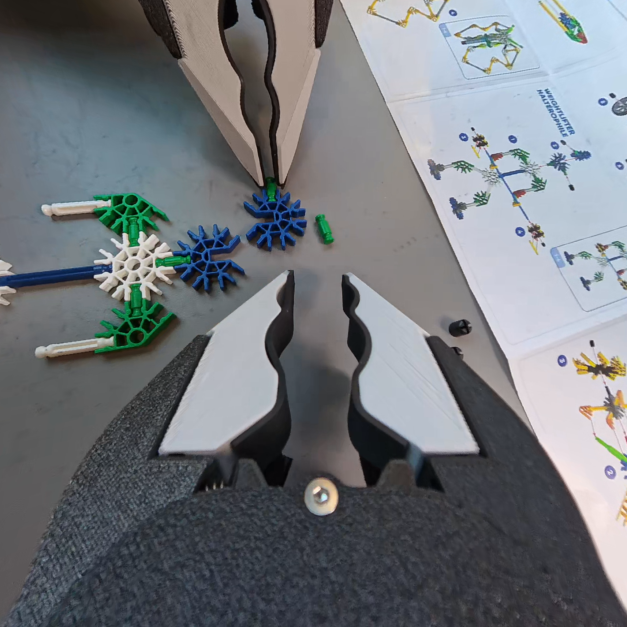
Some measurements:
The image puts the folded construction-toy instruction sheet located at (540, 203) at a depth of 0.196 m.
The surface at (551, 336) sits 0.174 m from the camera.
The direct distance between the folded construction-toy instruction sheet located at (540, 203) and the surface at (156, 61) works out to 0.272 m.
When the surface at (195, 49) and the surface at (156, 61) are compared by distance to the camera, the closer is the surface at (195, 49).
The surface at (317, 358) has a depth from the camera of 0.159 m.
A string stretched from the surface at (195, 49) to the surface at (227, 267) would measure 0.094 m.
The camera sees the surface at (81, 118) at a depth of 0.177 m.
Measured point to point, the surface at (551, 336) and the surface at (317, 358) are 0.142 m apart.
